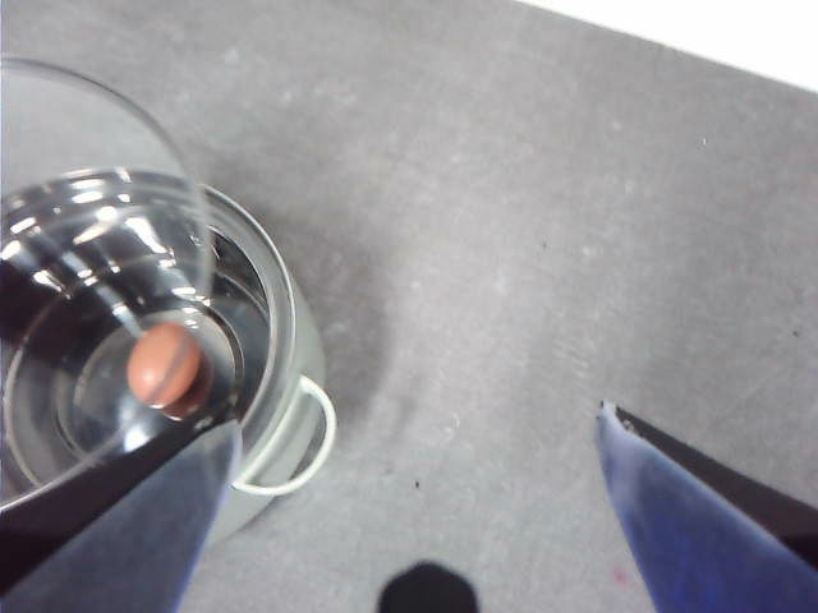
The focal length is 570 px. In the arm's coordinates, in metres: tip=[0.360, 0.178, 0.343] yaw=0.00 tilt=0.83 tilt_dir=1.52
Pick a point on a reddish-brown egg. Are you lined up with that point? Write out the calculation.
Reddish-brown egg: at (168, 365)
Going straight down, the gripper lands at: (388, 536)
Offset right in the picture ≈ -0.152 m
Offset up in the picture ≈ 0.097 m
Picture right, in the arm's axes = (cos(yaw), sin(yaw)) = (cos(0.00), sin(0.00)) = (1.000, 0.000)
Picture up, in the arm's axes = (-sin(yaw), cos(yaw)) = (0.000, 1.000)
Move = offset right * picture right + offset up * picture up = -0.152 * (1.000, 0.000) + 0.097 * (0.000, 1.000) = (-0.152, 0.097) m
New position = tip + move = (0.360, 0.178) + (-0.152, 0.097) = (0.208, 0.275) m
Distance to move = sqrt((-0.152)^2 + 0.097^2) = 0.180 m
Lined up (within 0.02 m)? 0.180 >= 0.02, so no
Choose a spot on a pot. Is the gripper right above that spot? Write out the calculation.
Pot: at (300, 372)
Going straight down, the gripper lands at: (388, 536)
Offset right in the picture ≈ -0.058 m
Offset up in the picture ≈ 0.080 m
Picture right, in the arm's axes = (cos(yaw), sin(yaw)) = (cos(0.00), sin(0.00)) = (1.000, 0.000)
Picture up, in the arm's axes = (-sin(yaw), cos(yaw)) = (0.000, 1.000)
Move = offset right * picture right + offset up * picture up = -0.058 * (1.000, 0.000) + 0.080 * (0.000, 1.000) = (-0.058, 0.080) m
New position = tip + move = (0.360, 0.178) + (-0.058, 0.080) = (0.302, 0.258) m
Distance to move = sqrt((-0.058)^2 + 0.080^2) = 0.099 m
Lined up (within 0.02 m)? 0.099 >= 0.02, so no
